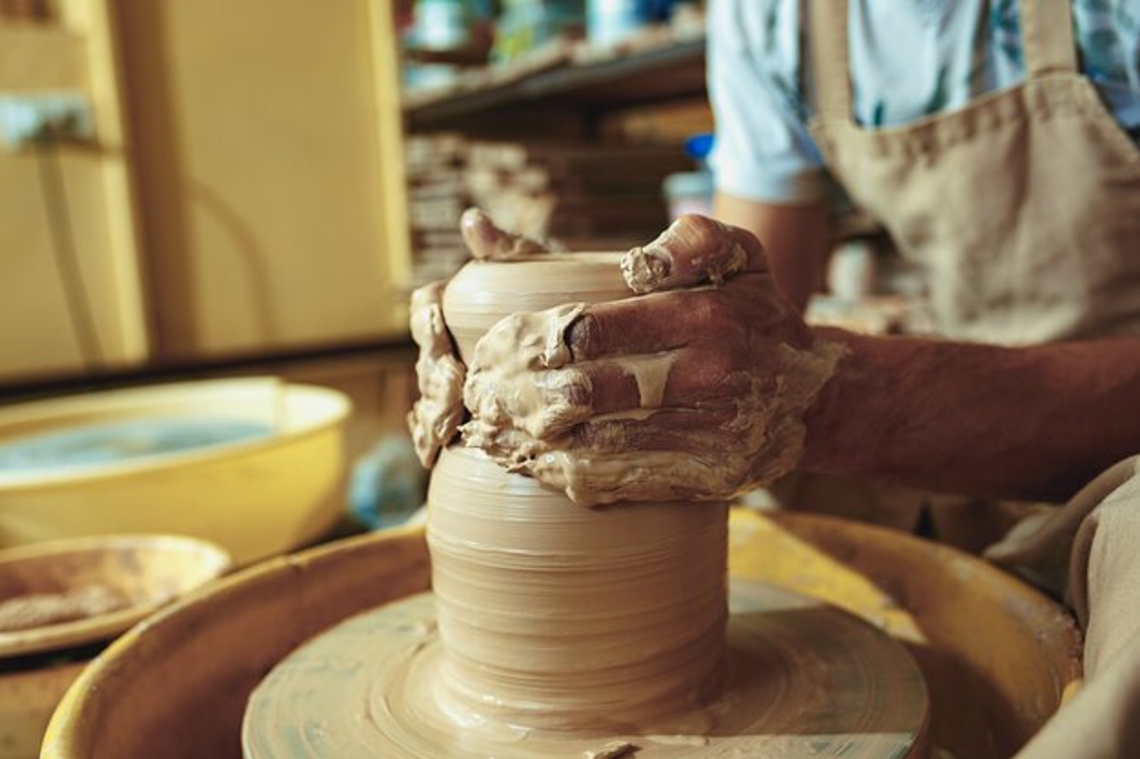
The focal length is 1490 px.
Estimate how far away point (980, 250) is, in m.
0.95
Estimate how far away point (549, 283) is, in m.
0.67
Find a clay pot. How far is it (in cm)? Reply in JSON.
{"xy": [567, 559], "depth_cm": 66.4}
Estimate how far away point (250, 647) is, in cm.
81.8
